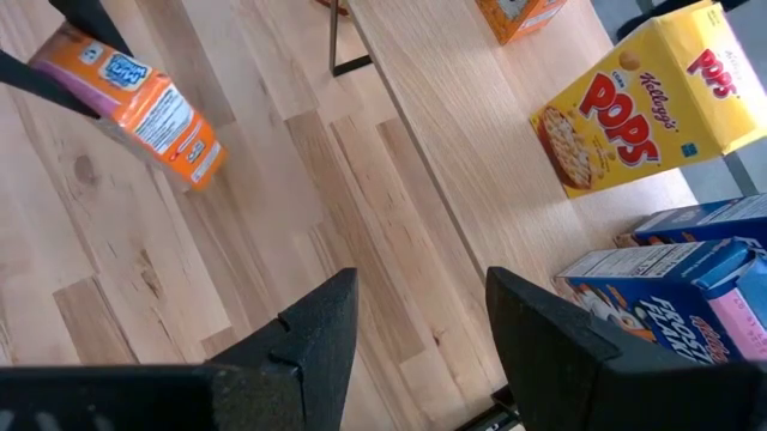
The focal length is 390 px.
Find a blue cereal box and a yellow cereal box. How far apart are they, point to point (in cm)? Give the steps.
Blue cereal box: pixel (680, 292), depth ≈ 18.3 cm
Yellow cereal box: pixel (664, 108), depth ≈ 20.1 cm
Offset across the image ≈ 9.3 cm
Depth offset = 20.1 - 18.3 = 1.8 cm
Total distance = √(offset across the image² + depth offset²) = √(9.3² + 1.8²) = 9.5 cm
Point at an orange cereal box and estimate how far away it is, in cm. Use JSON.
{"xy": [126, 90], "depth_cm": 21.3}
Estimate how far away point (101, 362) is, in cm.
36.1
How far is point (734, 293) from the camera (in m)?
0.167
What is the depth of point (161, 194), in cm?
39.1
